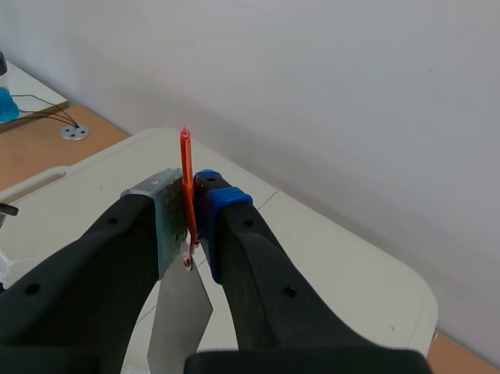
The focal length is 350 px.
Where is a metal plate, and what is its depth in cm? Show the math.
Pixel: (71, 132)
Endpoints: (60, 132), (88, 132)
Size in the image = 88 − 60 = 28 px
Actual size ≈ 7.6 cm
Distance from the camera = focal length × actual size / size in the image = 350 × 7.6 / 28 = 95.0 cm
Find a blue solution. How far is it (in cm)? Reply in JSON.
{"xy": [3, 110], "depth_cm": 93.9}
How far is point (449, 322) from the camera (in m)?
0.659
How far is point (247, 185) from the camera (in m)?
0.574
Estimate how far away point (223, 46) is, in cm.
67.1
